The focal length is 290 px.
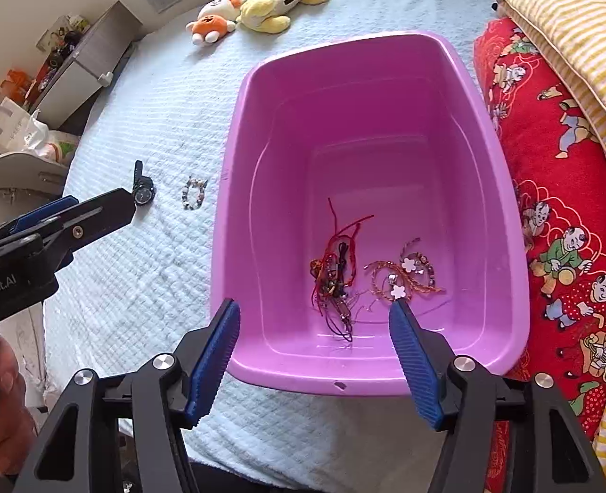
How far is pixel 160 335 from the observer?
0.48 m

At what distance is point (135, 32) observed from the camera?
88.5 cm

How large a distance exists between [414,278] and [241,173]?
251mm

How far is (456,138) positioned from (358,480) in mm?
460

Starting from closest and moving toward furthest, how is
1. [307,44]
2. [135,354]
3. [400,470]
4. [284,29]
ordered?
[400,470]
[135,354]
[307,44]
[284,29]

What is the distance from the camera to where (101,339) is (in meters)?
0.54

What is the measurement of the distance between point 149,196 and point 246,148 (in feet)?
1.30

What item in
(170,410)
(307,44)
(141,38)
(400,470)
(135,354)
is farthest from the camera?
(141,38)

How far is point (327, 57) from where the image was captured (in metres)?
0.29

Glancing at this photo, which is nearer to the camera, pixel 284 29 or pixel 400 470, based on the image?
pixel 400 470

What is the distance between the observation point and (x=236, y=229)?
10.63 inches

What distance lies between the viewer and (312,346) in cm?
37.2

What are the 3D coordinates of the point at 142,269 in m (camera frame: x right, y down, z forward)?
(-0.335, 0.049, 0.538)

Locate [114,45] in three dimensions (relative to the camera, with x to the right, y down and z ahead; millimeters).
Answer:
(-793, -818, 786)

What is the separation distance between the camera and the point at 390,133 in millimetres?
412

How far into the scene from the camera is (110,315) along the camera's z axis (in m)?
0.55

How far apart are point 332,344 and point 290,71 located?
0.36 m

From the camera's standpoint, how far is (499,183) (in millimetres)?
183

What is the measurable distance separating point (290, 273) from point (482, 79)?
38.2cm

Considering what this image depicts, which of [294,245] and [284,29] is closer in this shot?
[294,245]

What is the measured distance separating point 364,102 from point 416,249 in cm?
21.4

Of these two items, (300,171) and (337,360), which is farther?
(300,171)

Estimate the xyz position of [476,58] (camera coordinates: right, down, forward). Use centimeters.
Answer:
(25.4, -27.6, 30.3)
